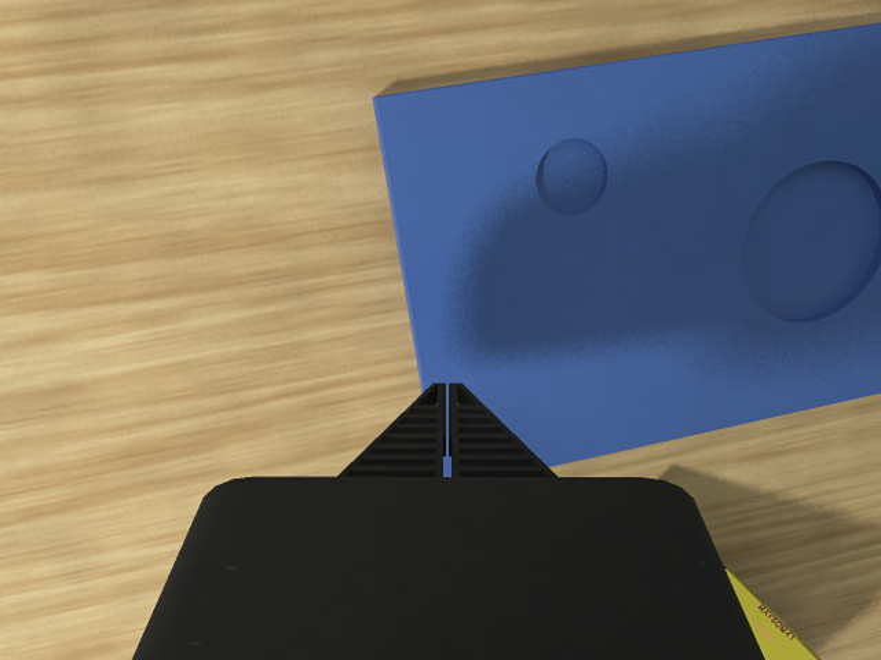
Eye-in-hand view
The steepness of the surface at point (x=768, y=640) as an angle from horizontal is 31°.
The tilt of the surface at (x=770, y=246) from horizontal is 0°.
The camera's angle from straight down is 19°.
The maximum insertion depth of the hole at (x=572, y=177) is 3 millimeters.
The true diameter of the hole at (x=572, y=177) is 23 millimeters.
